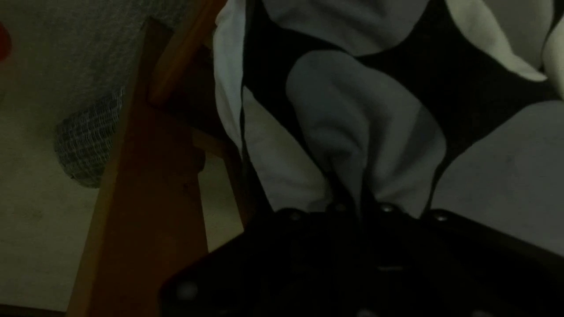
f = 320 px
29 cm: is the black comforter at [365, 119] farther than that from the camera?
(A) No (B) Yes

A

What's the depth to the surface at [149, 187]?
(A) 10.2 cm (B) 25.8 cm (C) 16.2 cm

B

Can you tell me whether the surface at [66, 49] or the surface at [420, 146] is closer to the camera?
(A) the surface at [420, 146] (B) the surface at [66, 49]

A

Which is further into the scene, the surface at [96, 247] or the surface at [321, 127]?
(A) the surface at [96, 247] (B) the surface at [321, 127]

A

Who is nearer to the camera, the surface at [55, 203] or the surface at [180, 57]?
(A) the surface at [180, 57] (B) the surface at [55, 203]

A

